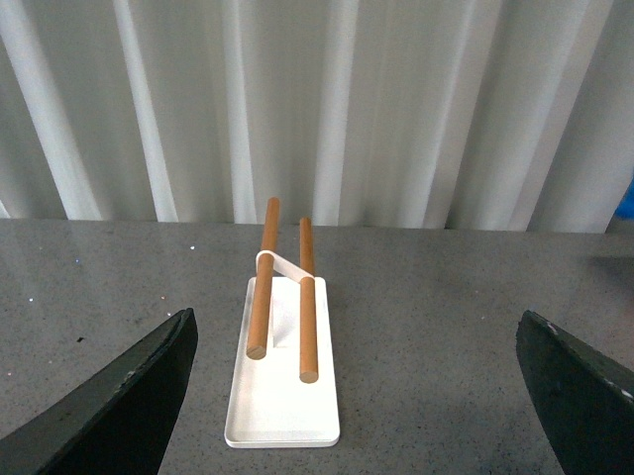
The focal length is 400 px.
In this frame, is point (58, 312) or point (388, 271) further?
point (388, 271)

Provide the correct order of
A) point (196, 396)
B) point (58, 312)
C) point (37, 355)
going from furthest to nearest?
1. point (58, 312)
2. point (37, 355)
3. point (196, 396)

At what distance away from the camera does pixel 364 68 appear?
572 mm

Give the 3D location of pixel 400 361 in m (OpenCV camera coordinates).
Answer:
(0.097, 0.137, 0.457)

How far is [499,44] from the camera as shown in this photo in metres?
0.582

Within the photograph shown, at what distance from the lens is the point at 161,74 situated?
0.571 meters

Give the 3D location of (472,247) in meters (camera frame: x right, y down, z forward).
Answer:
(0.270, 0.007, 0.684)

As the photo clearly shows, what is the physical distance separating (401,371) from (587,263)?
433mm

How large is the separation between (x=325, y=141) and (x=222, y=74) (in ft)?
0.612

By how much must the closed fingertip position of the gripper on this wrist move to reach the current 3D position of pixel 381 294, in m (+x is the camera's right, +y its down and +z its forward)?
(0.084, 0.051, 0.461)

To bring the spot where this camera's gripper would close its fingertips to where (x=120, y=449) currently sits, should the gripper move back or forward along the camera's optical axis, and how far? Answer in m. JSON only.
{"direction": "back", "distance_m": 0.033}

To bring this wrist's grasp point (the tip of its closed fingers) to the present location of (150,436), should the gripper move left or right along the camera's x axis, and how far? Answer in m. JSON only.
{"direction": "left", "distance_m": 0.042}

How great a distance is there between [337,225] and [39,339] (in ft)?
1.569

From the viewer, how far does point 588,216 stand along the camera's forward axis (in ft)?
2.413

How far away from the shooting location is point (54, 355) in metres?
0.442

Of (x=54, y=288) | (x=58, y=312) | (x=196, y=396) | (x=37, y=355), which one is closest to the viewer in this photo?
(x=196, y=396)

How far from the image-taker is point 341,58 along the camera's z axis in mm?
559

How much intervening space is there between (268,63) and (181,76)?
0.446 feet

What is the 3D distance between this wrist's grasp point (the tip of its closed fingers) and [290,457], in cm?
30.6

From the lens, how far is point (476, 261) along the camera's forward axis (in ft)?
2.125

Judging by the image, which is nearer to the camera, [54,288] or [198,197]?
[54,288]

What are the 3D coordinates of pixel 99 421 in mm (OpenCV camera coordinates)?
(-35, 28, 63)

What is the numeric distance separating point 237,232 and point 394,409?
414 millimetres

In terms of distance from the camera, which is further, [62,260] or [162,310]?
[62,260]

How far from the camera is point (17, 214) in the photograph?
2.337 feet

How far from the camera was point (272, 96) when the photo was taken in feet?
1.983

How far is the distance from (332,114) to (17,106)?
0.505m
